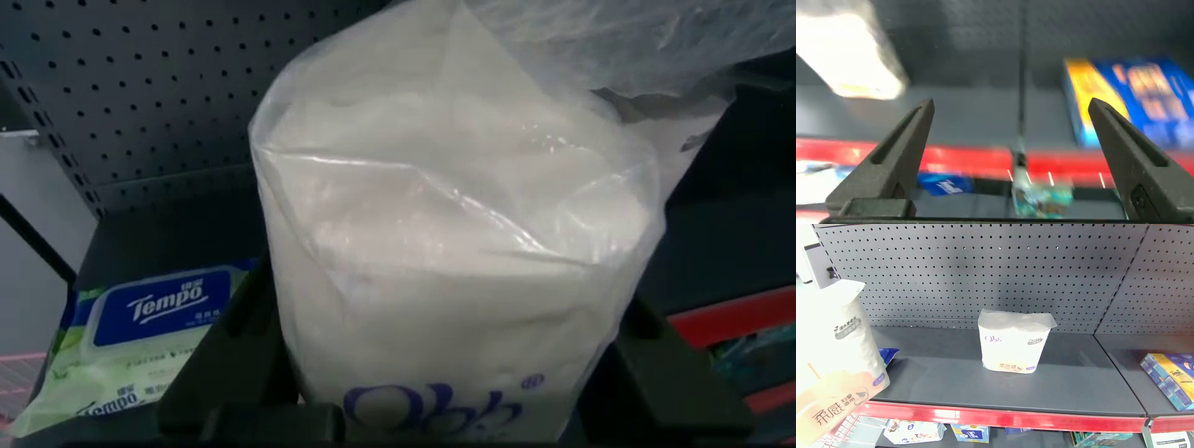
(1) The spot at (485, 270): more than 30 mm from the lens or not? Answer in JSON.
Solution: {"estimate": true}
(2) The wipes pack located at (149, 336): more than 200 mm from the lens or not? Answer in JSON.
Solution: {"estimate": true}
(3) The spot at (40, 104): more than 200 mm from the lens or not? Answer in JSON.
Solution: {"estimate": true}
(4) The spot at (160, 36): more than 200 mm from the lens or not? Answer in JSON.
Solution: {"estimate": true}
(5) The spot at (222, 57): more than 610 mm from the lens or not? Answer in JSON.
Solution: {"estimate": false}
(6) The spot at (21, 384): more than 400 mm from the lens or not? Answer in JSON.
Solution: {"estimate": true}
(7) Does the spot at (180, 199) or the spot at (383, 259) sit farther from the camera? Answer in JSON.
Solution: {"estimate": "spot at (180, 199)"}
